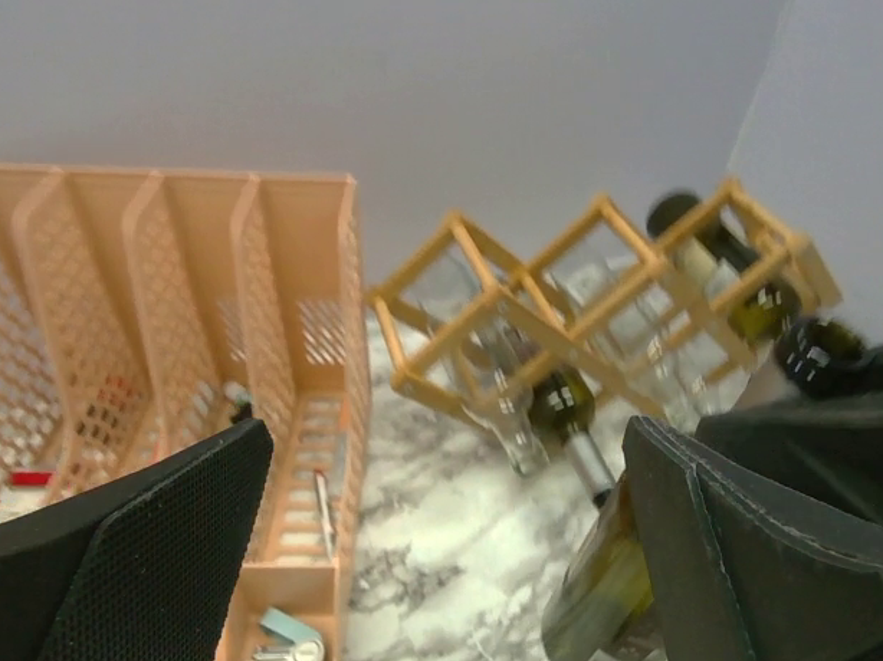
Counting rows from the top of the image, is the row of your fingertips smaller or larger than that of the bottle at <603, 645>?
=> smaller
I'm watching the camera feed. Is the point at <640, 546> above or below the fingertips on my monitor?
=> below
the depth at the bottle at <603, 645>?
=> 33 cm
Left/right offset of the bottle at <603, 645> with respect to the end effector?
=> right 8 cm
